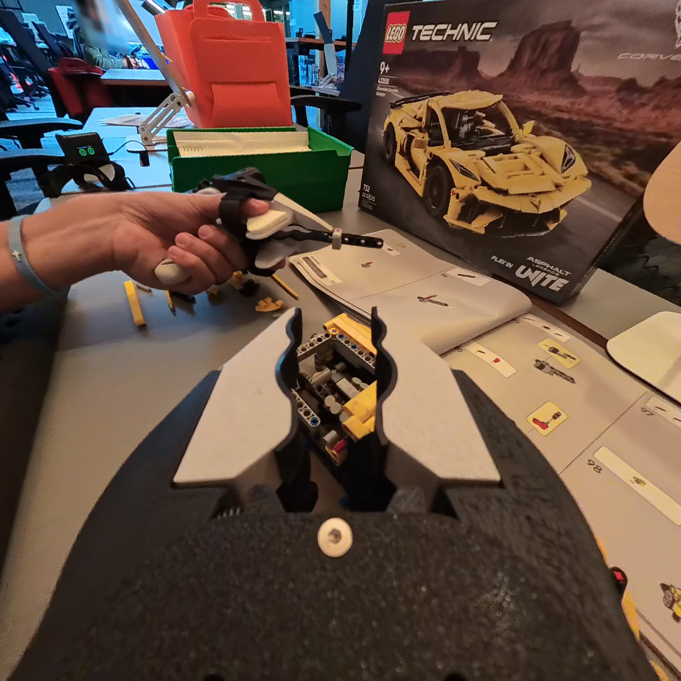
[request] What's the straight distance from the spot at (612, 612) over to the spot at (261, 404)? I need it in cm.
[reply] 7.8 centimeters
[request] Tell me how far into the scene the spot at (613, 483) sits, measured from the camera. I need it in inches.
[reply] 7.9 inches
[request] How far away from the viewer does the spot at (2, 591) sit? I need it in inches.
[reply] 5.9 inches
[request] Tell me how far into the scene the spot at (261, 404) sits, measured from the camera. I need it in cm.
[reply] 8.1 centimeters
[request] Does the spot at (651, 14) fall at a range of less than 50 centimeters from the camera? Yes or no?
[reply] yes
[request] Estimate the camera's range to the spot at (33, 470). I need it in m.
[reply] 0.192 meters
